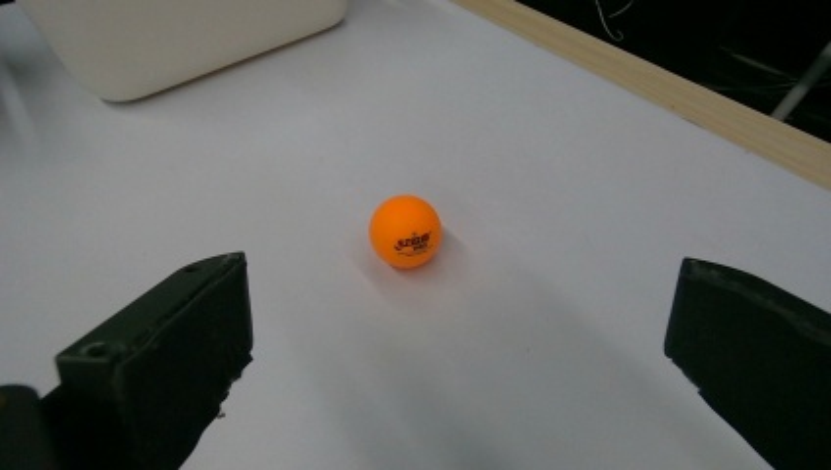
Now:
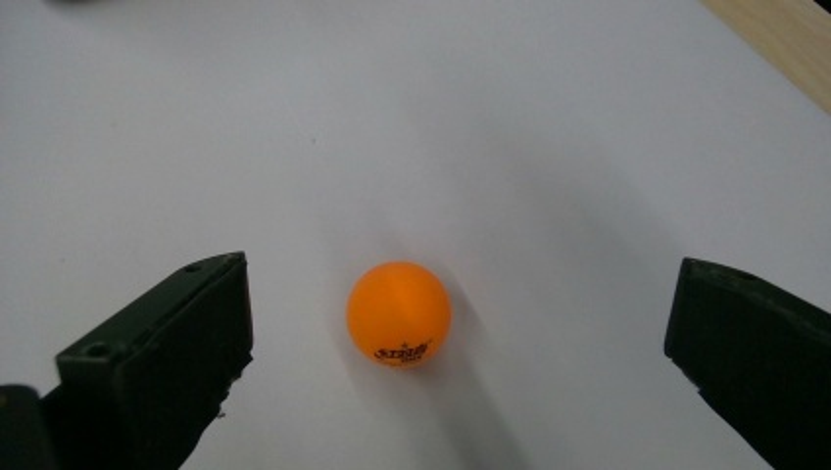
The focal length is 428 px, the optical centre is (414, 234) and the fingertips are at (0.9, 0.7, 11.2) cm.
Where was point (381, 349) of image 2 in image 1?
[399, 240]
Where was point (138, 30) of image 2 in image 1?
[180, 112]
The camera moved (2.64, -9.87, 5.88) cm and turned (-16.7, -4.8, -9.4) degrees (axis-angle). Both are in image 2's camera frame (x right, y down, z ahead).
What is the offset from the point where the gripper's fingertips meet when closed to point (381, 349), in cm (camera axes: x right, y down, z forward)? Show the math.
Same point in image 1: (399, 240)
Lens distortion: small
With the camera's turn undone = (399, 240) rotated by (16.7, 4.8, 9.4) degrees = (445, 113)
Disparity in y = 113 − 349 = -236 px
Pixels from centre = 113 − 234 = -121 px
Depth = (focal length × move down − pixels from centre × move ahead) / disparity = (428 × (-9.87) − (-121) × 5.88) / (-236) = (-4224.36 − (-711.48)) / (-236) = -3512.88 / (-236) = 14.9 cm
Right of the camera = (x − centre x) × depth / focal length = (381 − 414) × 14.9 / 428 = -1.1 cm
Down from the camera = (y − centre y) × depth / focal length = (349 − 234) × 14.9 / 428 = 4.0 cm
Offset = (right, down, depth) − fingertips = (-1.1, 4.0, 14.9) − (0.9, 0.7, 11.2) = (-2.0, 3.3, 3.7) cm
Is that point where the fingertips would close? no
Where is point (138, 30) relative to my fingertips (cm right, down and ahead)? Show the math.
Same point in image 1: (180, 112)
Lens distortion: small
With the camera's turn undone = (180, 112) rotated by (16.7, 4.8, 9.4) degrees = (229, -71)
Disparity in y = -71 − 30 = -101 px
Pixels from centre = -71 − 234 = -305 px
Depth = (focal length × move down − pixels from centre × move ahead) / disparity = (428 × (-9.87) − (-305) × 5.88) / (-101) = (-4224.36 − (-1793.4)) / (-101) = -2430.96 / (-101) = 24.1 cm
Right of the camera ≈ -15.8 cm
Down from the camera ≈ -11.7 cm
Offset = (right, down, depth) − fingertips = (-15.8, -11.7, 24.1) − (0.9, 0.7, 11.2) = (-16.7, -12.4, 12.9) cm
Is that point where the fingertips would close? no
